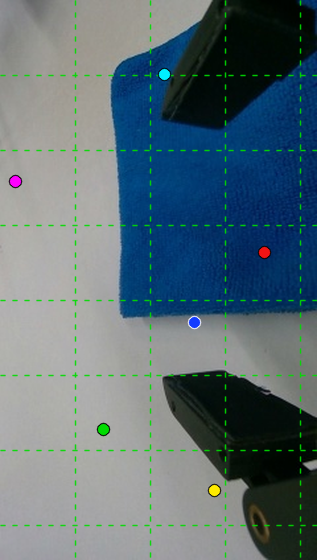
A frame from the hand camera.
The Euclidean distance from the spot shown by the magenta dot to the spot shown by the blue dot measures 0.24 meters.
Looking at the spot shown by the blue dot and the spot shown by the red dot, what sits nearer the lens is the spot shown by the red dot.
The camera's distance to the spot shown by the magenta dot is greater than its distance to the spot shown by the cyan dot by 0.11 meters.
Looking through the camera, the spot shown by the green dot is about 0.17 meters away.
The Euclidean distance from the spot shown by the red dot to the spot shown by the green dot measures 0.14 meters.
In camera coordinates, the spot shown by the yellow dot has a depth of 0.13 meters.
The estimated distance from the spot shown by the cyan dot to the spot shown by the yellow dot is 0.22 meters.
